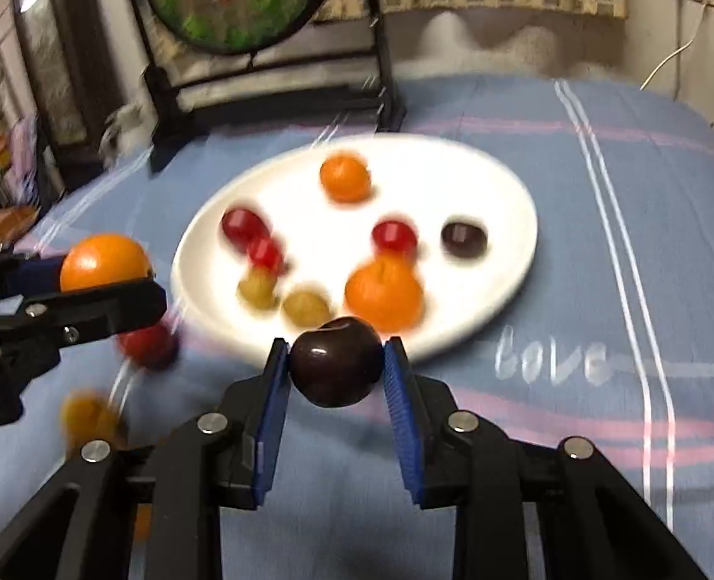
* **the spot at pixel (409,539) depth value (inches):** 5.5
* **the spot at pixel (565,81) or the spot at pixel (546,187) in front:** spot at pixel (546,187)
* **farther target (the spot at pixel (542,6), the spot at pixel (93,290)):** spot at pixel (542,6)
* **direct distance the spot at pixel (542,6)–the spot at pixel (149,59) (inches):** 31.0
